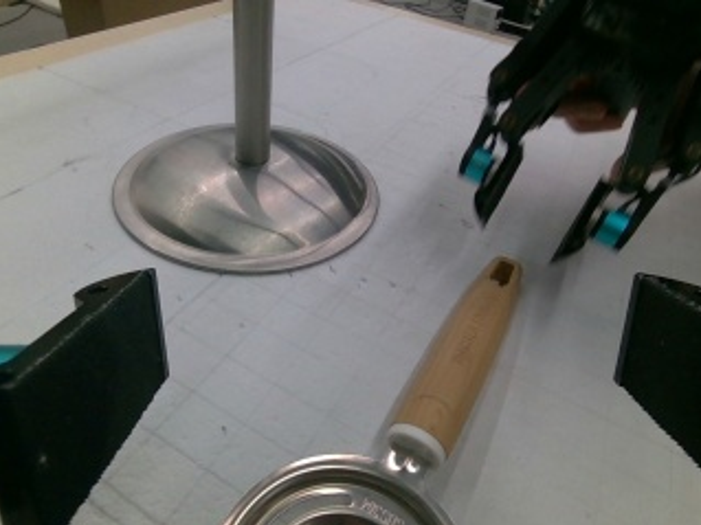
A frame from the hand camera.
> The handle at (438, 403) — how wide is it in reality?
23 mm
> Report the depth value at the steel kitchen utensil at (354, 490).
147 mm
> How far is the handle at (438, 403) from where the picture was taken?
161 mm
